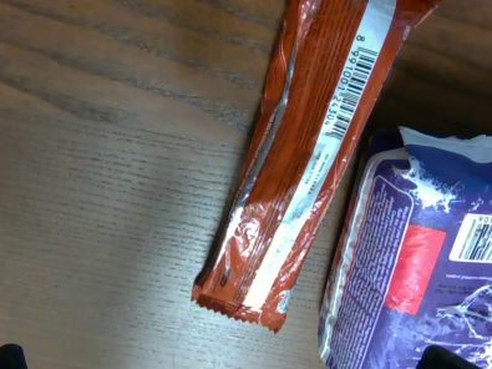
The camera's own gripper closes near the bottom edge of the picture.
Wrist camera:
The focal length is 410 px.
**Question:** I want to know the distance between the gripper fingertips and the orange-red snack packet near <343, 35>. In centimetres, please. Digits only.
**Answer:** 11.3

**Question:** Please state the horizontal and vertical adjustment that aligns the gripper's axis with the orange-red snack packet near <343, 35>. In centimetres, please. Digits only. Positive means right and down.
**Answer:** [4.2, -7.0]

